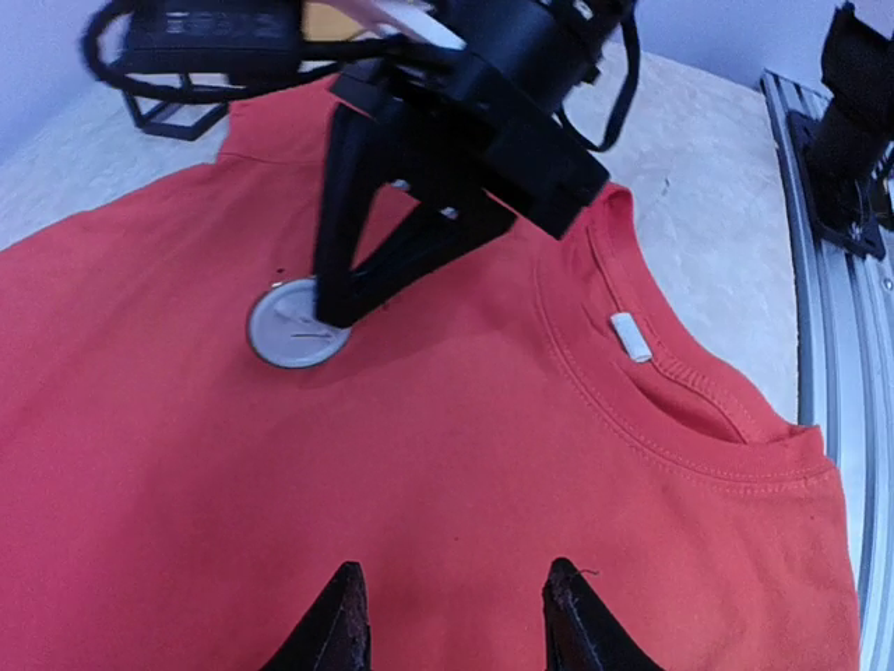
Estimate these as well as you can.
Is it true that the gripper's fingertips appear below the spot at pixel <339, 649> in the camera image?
No.
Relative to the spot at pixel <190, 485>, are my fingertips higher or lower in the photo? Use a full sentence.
In the photo, the fingertips appear lower than the spot at pixel <190, 485>.
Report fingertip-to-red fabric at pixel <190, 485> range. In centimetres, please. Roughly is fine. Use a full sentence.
The gap from the gripper tips to the red fabric at pixel <190, 485> is around 14 cm.
